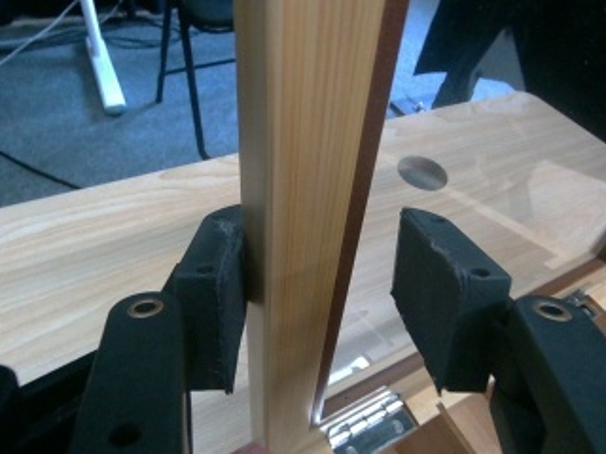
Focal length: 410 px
How far into the scene is the spot at (158, 326), counting from the camera?
Options: 2.5 inches | 5.2 inches | 1.8 inches | 3.6 inches
2.5 inches

If you stretched a string from the spot at (114, 123) straight to the spot at (328, 422), how long would it be?
Options: 53.4 inches | 27.0 inches
53.4 inches

closest to cam between the spot at (50, 301) and the spot at (35, 120)?
Options: the spot at (50, 301) | the spot at (35, 120)
the spot at (50, 301)

Depth to the spot at (328, 422), please.
Options: 6.6 inches | 3.5 inches | 12.3 inches | 23.2 inches
6.6 inches

Estimate the true distance between the spot at (158, 326) and the spot at (470, 358).
Options: 0.8 inches | 1.4 inches | 0.5 inches | 2.3 inches
2.3 inches

Range to the spot at (470, 358)?
Options: 3.2 inches | 6.4 inches
3.2 inches

Distance between the spot at (154, 135) and the spot at (35, 120) please
Options: 51.5 inches | 95.3 inches | 27.8 inches | 15.0 inches
15.0 inches

